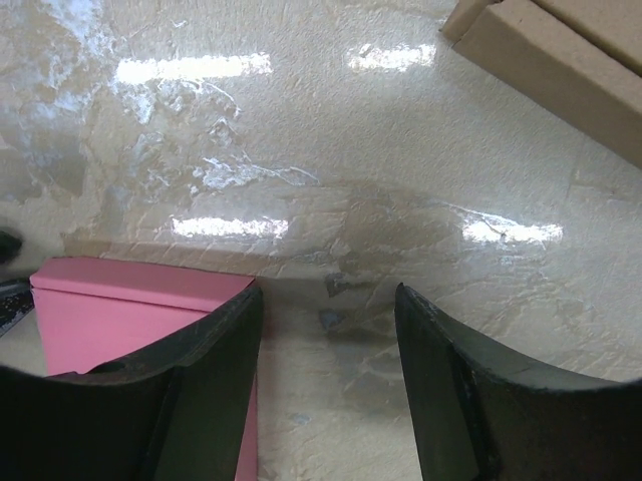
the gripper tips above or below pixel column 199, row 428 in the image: Above.
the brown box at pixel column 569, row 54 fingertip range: 10.4 cm.
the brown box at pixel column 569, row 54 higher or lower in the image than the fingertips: Higher.
